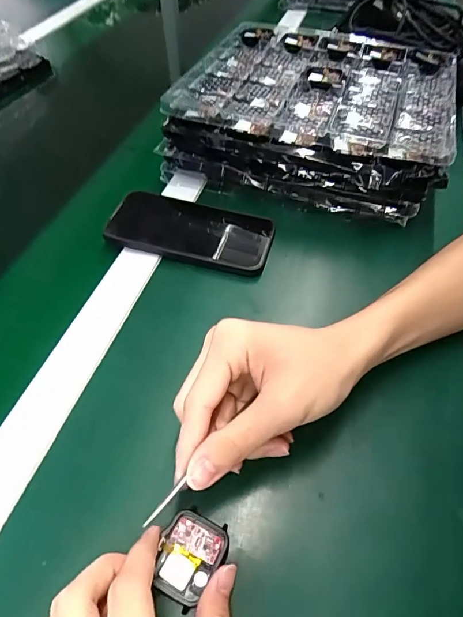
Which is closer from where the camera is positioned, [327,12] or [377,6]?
[377,6]

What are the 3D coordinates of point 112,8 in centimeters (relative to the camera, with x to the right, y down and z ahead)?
(-34.4, -86.8, 122.7)

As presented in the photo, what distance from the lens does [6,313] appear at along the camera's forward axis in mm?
562

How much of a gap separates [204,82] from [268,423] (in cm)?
39.9

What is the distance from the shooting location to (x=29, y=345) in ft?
1.920

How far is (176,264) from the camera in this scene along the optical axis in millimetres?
393

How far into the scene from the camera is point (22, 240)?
1.704 ft

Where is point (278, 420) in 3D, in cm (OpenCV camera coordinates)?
(2.7, 6.4, 22.4)

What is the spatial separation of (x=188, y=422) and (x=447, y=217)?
342mm

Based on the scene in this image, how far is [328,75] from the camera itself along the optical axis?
458mm

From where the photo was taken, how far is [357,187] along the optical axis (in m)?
0.396

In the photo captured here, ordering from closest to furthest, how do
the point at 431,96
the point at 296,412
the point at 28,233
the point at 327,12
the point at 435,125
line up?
the point at 296,412, the point at 435,125, the point at 431,96, the point at 28,233, the point at 327,12

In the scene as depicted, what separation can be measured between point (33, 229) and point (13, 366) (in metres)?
0.208

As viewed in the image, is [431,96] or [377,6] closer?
[431,96]

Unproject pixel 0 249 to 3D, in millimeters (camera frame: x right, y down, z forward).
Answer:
(-293, -74, 523)

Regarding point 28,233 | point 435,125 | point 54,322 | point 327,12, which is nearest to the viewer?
point 435,125

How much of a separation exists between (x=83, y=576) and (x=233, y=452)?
0.318 feet

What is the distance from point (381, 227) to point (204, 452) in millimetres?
311

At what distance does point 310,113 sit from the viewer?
426 millimetres

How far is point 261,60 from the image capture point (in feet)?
1.646

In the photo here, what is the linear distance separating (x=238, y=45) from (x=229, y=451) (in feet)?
1.700

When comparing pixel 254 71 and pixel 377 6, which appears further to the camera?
pixel 377 6

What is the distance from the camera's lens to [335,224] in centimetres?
43.6
